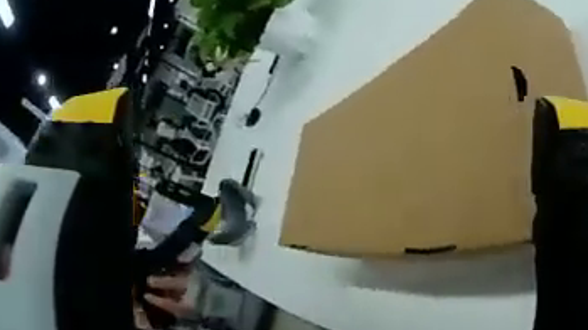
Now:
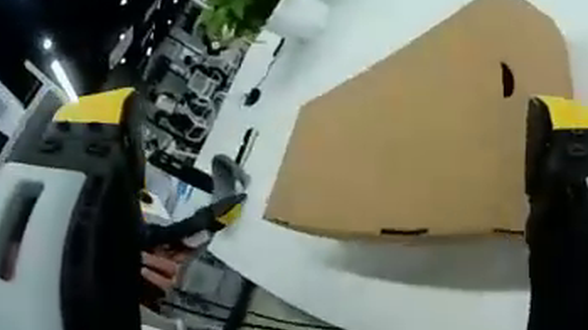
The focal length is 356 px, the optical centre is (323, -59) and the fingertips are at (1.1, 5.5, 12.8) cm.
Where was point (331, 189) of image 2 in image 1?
[344, 210]
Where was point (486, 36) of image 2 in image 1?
[491, 37]
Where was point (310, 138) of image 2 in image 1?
[318, 155]
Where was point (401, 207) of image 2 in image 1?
[415, 219]
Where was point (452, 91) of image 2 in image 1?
[460, 100]
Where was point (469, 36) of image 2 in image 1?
[474, 38]
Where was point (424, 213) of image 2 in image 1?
[436, 224]
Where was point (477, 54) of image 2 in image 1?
[484, 57]
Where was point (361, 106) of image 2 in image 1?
[366, 122]
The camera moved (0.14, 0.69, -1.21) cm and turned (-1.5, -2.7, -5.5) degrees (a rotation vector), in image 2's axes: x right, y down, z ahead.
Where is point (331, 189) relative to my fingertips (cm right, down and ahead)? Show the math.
In image 1: (344, 210)
Lens distortion: too large to triangulate
Depth by eye ≈ 22.7 cm
Right of the camera ≈ 0.6 cm
Down from the camera ≈ 19.2 cm
From the fingertips = (right, down, depth) - fingertips = (0.6, 19.2, 22.7) - (1.1, 5.5, 12.8) = (-0.5, 13.7, 9.9) cm
Would closing now pinch that exact spot? no
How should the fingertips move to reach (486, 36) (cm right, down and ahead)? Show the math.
In image 1: (491, 37)
Lens distortion: too large to triangulate
Depth by eye ≈ 19.2 cm
Right of the camera ≈ 9.7 cm
Down from the camera ≈ 5.7 cm
From the fingertips = (right, down, depth) - fingertips = (9.7, 5.7, 19.2) - (1.1, 5.5, 12.8) = (8.6, 0.2, 6.4) cm
Would closing now pinch that exact spot? no
